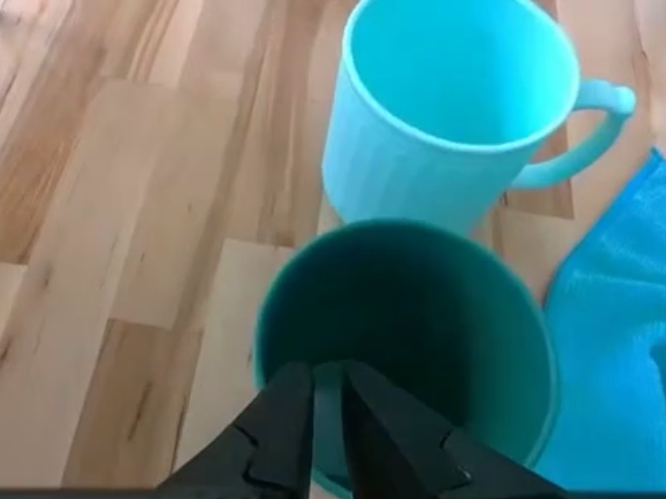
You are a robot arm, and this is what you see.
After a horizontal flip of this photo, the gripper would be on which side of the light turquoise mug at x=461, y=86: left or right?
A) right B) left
A
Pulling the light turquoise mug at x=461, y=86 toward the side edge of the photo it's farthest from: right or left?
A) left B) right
A
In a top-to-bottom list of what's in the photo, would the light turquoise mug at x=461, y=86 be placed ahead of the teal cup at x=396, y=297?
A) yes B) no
A
